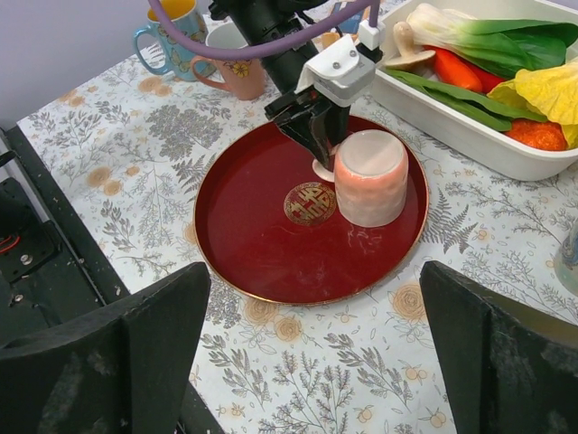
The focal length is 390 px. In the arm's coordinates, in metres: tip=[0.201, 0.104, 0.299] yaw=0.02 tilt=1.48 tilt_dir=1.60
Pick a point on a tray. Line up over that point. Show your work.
Tray: pixel (283, 248)
Going straight down, the gripper lands at: (351, 404)
Error right in the picture ≈ -0.076 m
Error up in the picture ≈ 0.181 m
Picture right, in the arm's axes = (cos(yaw), sin(yaw)) = (cos(0.02), sin(0.02)) = (1.000, 0.020)
Picture up, in the arm's axes = (-sin(yaw), cos(yaw)) = (-0.020, 1.000)
Move = error right × picture right + error up × picture up = -0.076 × (1.000, 0.020) + 0.181 × (-0.020, 1.000) = (-0.080, 0.179) m
New position = tip + move = (0.201, 0.104) + (-0.080, 0.179) = (0.121, 0.283) m
Distance to move = √((-0.080)² + 0.179²) = 0.196 m
Lined up before moving (within 0.02 m)? 0.196 ≥ 0.02, so no
